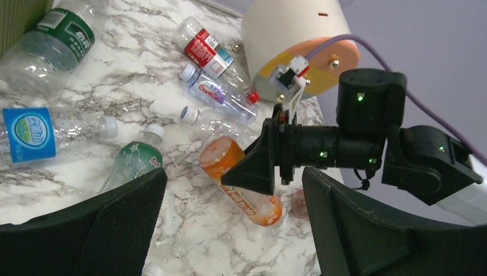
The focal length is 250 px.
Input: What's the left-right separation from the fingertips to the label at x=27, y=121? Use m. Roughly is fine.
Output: left by 0.23 meters
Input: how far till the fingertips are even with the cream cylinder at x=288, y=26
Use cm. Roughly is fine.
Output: ~40 centimeters
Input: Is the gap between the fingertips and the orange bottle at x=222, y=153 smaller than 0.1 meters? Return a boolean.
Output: false
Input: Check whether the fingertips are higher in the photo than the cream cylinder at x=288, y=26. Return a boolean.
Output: false
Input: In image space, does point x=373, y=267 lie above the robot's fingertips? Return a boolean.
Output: false
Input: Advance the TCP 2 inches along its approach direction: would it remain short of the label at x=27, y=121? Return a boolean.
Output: true
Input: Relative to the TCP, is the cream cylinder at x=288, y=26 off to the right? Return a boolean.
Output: true
